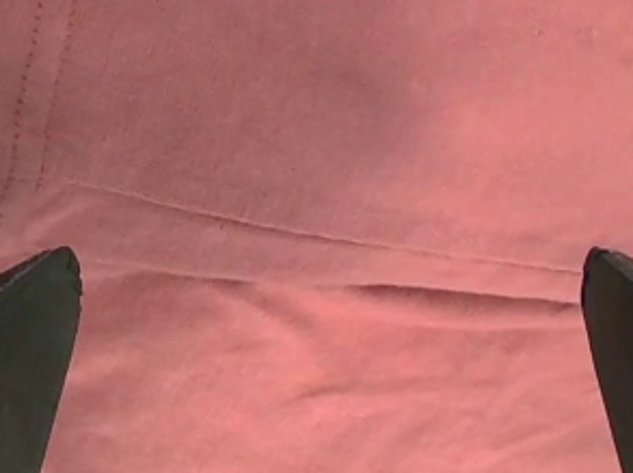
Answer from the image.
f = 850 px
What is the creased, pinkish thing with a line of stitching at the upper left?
A piece of cloth, possibly a garment
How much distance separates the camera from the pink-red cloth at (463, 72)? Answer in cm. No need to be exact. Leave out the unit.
21
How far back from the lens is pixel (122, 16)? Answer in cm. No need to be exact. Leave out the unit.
17
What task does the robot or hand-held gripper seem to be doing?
It seems to be handling a piece of fabric, perhaps to fold or straighten it.
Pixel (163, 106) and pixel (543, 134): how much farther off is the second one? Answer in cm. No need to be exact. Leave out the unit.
5
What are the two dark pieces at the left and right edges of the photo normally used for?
They are gripper fingers, used for grasping and holding things.
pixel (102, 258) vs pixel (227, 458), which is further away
pixel (227, 458)
